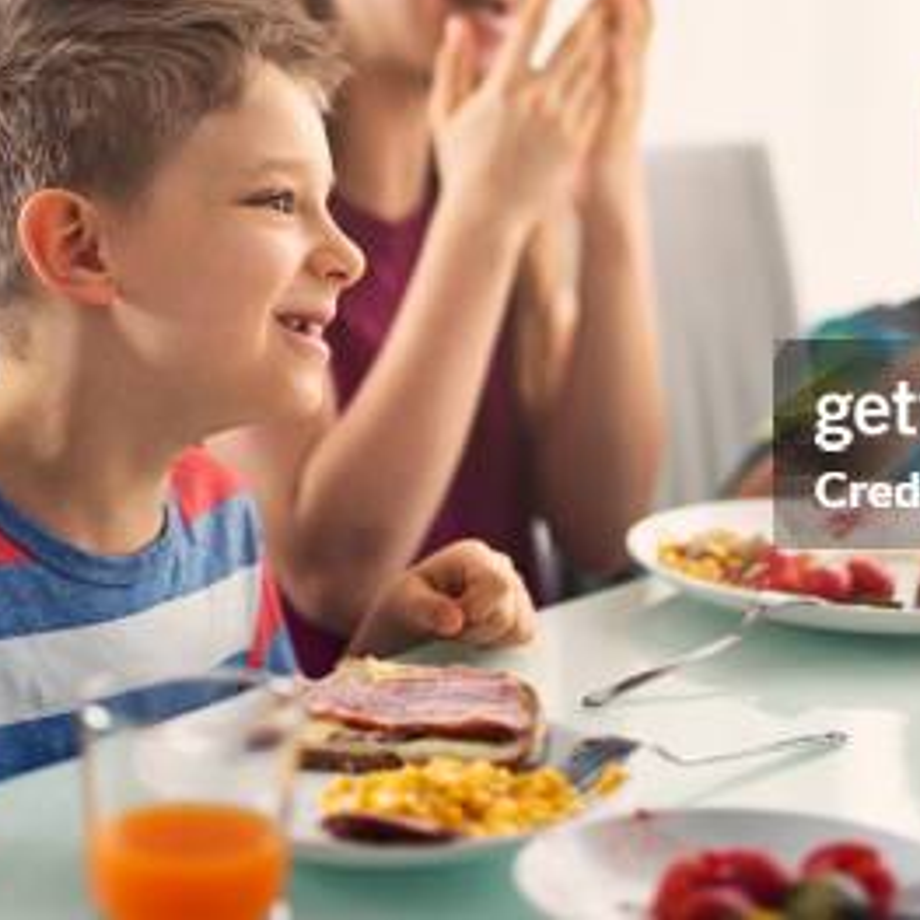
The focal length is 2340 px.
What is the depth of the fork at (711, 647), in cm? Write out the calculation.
Endpoints: (584, 710), (794, 597)
Actual size ≈ 13.2 cm
Size in the image = √((794 − 584)² + (710 − 597)²) = 238 px
Depth = focal length × actual size / size in the image = 2340 × 13.2 / 238 = 129.8 cm
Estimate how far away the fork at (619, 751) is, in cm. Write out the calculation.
Endpoints: (561, 767), (846, 731)
Actual size ≈ 13.3 cm
Size in the image = √((846 − 561)² + (767 − 731)²) = 287 px
Depth = focal length × actual size / size in the image = 2340 × 13.3 / 287 = 108.4 cm
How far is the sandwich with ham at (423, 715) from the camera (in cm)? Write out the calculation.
Endpoints: (303, 715), (543, 715)
Actual size ≈ 10.8 cm
Size in the image = 543 − 303 = 240 px
Depth = focal length × actual size / size in the image = 2340 × 10.8 / 240 = 105.3 cm
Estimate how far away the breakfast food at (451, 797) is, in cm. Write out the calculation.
Endpoints: (321, 794), (610, 794)
Actual size ≈ 12.1 cm
Size in the image = 610 − 321 = 289 px
Depth = focal length × actual size / size in the image = 2340 × 12.1 / 289 = 98.0 cm
